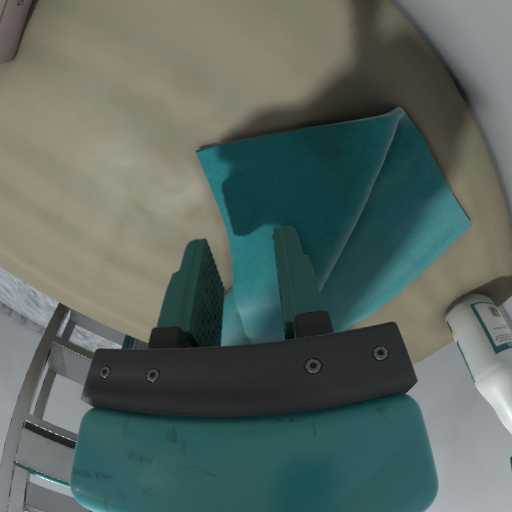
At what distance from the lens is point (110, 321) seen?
245mm

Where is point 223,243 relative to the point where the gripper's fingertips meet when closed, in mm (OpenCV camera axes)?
(-18, -12, 48)

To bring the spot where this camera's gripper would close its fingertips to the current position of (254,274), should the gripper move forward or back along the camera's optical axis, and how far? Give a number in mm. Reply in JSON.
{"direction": "forward", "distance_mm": 45}

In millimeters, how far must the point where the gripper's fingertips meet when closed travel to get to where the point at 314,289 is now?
53

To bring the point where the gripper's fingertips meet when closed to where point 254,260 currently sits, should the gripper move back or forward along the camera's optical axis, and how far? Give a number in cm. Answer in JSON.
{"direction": "forward", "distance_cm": 4.1}

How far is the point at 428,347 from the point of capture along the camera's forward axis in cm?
31.9

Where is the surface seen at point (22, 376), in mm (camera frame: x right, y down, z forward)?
(-1962, 1013, 1344)

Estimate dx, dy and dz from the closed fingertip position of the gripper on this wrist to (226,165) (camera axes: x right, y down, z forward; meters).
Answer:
(-0.011, -0.054, 0.006)

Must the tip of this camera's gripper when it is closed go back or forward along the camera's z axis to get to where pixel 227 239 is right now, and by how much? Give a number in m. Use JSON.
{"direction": "forward", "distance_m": 0.046}

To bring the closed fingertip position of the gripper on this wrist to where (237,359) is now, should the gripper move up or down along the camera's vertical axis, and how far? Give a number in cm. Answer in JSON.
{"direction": "down", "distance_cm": 2.4}

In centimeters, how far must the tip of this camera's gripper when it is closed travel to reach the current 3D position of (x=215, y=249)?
5.7

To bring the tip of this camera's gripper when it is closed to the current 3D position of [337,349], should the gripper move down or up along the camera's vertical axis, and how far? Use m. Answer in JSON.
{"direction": "down", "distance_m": 0.021}

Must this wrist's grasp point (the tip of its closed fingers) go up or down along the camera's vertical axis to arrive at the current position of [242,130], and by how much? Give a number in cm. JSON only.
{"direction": "up", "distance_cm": 7.1}

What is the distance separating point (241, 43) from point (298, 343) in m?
0.133

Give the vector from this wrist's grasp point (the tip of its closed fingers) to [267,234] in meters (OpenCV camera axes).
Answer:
(0.012, -0.017, 0.032)

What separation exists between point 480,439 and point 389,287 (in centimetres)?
71.9

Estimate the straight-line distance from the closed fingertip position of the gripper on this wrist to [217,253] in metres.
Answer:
0.059

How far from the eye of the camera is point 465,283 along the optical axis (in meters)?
0.222

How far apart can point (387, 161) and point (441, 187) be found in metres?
0.051

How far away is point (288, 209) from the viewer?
152 millimetres
